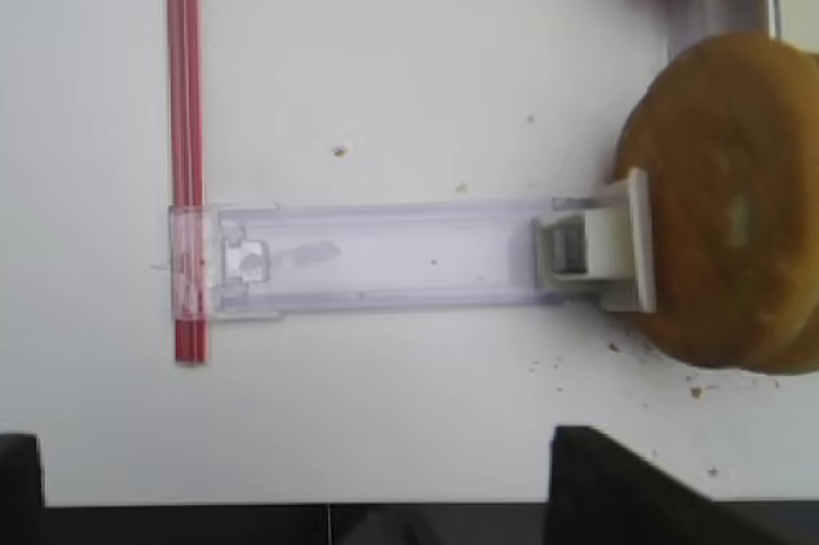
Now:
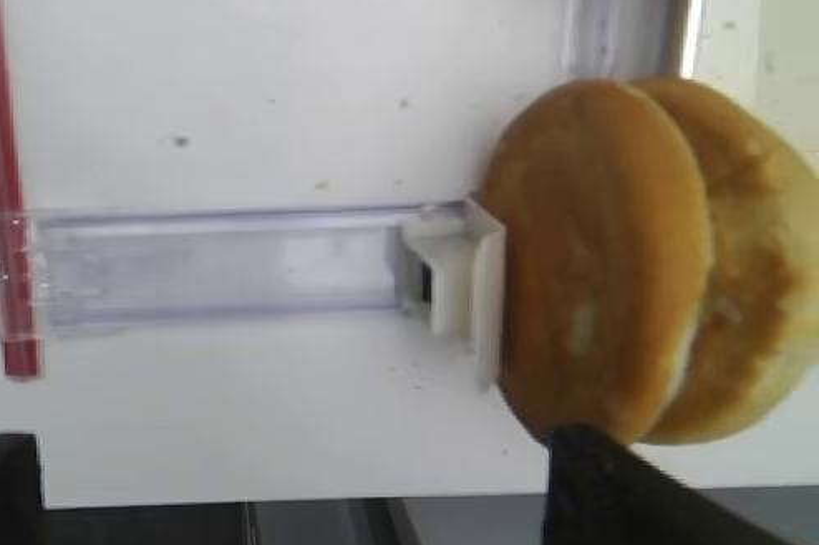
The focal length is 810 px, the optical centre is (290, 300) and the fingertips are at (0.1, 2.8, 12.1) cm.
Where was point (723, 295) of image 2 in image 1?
out of view
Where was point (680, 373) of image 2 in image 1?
out of view
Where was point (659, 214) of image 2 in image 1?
[795, 88]
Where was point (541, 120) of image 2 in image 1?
[663, 86]
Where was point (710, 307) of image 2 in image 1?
out of view
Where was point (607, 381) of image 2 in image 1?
[776, 250]
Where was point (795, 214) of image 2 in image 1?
out of view
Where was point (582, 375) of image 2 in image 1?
[748, 262]
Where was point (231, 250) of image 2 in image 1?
[384, 244]
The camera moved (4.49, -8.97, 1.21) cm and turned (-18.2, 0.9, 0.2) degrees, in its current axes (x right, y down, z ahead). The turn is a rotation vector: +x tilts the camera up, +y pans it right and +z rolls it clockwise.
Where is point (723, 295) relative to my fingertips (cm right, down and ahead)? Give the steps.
Match in image 1: out of view, so can't triangulate
Estimated depth ≈ 17.6 cm
Right of the camera = (x - centre x) * depth / focal length = (723 - 290) * 17.6 / 810 = 9.4 cm
Down from the camera = (y - centre y) * depth / focal length = (295 - 300) * 17.6 / 810 = -0.1 cm
From the fingertips = (right, down, depth) - fingertips = (9.4, -0.1, 17.6) - (0.1, 2.8, 12.1) = (9.3, -2.9, 5.5) cm
Between the fingers? no
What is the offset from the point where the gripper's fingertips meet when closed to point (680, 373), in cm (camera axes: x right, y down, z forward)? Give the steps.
Match in image 1: out of view, so can't triangulate
Estimated depth ≈ 16.2 cm
Right of the camera = (x - centre x) * depth / focal length = (680 - 290) * 16.2 / 810 = 7.8 cm
Down from the camera = (y - centre y) * depth / focal length = (373 - 300) * 16.2 / 810 = 1.5 cm
From the fingertips = (right, down, depth) - fingertips = (7.8, 1.5, 16.2) - (0.1, 2.8, 12.1) = (7.7, -1.3, 4.1) cm
Between the fingers? no
